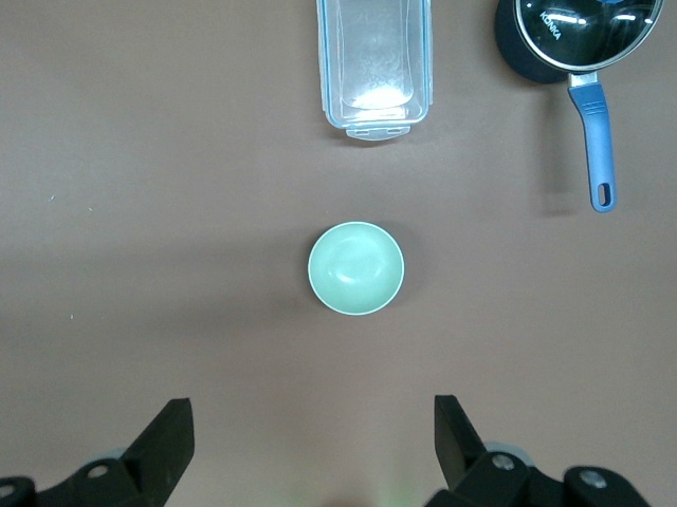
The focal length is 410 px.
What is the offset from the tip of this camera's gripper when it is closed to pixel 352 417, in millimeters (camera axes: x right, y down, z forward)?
(29, 202, 493)

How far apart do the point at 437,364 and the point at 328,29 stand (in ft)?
1.663

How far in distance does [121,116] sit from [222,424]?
499mm

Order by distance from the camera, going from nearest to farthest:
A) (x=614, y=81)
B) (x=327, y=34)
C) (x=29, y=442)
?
(x=327, y=34) < (x=614, y=81) < (x=29, y=442)

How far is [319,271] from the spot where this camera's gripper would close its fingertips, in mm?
439

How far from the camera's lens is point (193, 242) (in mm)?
619

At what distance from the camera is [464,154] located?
590 mm

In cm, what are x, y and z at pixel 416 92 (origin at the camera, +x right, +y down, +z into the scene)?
(9.8, -21.4, 53.4)

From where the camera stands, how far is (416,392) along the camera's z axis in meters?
0.648

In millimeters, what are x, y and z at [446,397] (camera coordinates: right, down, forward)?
(37, 50, 142)

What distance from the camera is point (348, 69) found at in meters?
0.531

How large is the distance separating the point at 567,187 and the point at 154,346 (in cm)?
67.6

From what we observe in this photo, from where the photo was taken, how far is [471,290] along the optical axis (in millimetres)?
625

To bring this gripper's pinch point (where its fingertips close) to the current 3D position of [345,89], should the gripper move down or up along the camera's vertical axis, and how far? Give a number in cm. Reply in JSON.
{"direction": "up", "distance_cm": 27.8}

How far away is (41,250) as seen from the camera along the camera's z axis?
62.5 cm

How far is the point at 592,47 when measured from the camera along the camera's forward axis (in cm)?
48.2

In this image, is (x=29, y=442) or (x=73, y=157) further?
(x=29, y=442)

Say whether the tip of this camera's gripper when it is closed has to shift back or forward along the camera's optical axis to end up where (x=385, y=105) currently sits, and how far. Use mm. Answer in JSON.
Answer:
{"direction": "forward", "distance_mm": 374}

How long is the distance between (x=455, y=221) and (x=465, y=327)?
166 millimetres

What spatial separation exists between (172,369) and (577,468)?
2.152 ft

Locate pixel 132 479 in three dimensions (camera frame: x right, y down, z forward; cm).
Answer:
(-5.6, 6.0, 10.8)

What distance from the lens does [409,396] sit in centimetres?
64.9

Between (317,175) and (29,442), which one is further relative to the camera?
(29,442)

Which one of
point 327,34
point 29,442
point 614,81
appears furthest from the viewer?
point 29,442

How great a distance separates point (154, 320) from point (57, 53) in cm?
41.0

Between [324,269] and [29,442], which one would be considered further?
[29,442]

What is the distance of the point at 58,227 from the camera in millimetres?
618
